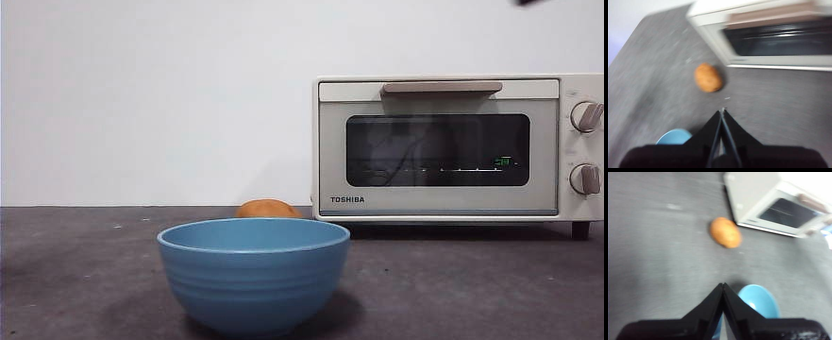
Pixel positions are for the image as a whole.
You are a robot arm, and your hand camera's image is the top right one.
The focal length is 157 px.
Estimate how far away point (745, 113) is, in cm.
36.8
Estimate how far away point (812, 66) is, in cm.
32.1
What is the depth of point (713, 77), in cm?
40.6
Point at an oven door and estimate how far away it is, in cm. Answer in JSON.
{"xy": [776, 38], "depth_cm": 28.7}
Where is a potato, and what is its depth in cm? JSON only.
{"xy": [708, 78], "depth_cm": 40.2}
